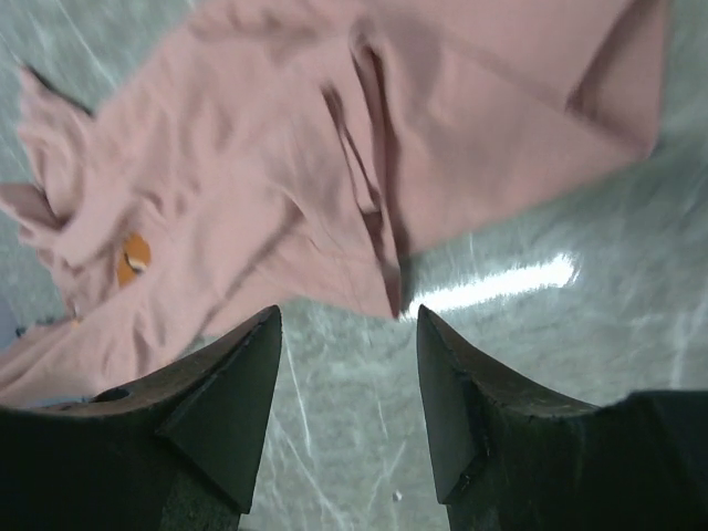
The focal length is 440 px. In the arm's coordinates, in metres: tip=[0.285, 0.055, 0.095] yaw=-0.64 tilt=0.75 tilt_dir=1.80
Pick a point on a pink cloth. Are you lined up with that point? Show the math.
Pink cloth: pixel (295, 144)
Where the gripper would land if it went straight down: (455, 242)
Error right in the picture ≈ -0.065 m
Error up in the picture ≈ 0.047 m
Picture right, in the arm's axes = (cos(yaw), sin(yaw)) = (cos(-0.64), sin(-0.64)) = (0.802, -0.597)
Picture up, in the arm's axes = (-sin(yaw), cos(yaw)) = (0.597, 0.802)
Move = error right × picture right + error up × picture up = -0.065 × (0.802, -0.597) + 0.047 × (0.597, 0.802) = (-0.024, 0.076) m
Target = tip + move = (0.285, 0.055) + (-0.024, 0.076) = (0.261, 0.131) m
Distance to move = √((-0.024)² + 0.076²) = 0.080 m
Lined up (within 0.02 m)? 0.080 ≥ 0.02, so no
